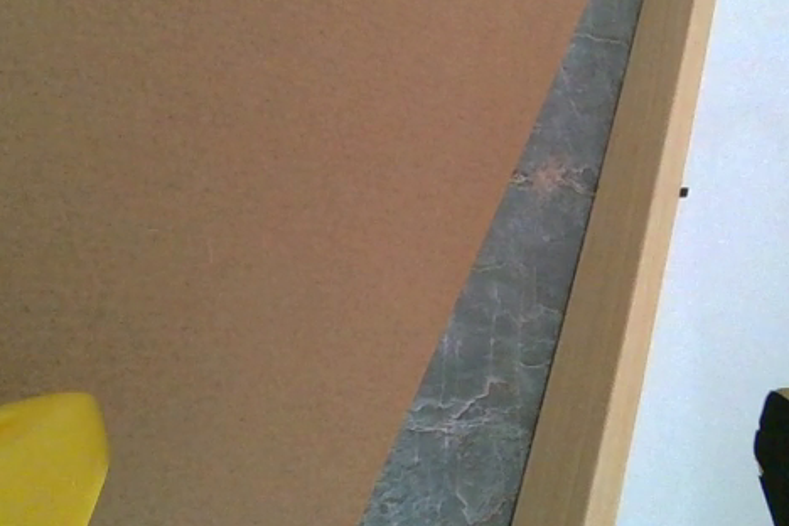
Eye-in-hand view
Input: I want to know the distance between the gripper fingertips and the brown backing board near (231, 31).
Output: Approximately 9.5 cm.
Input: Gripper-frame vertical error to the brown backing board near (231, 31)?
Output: Up: 3.8 cm.
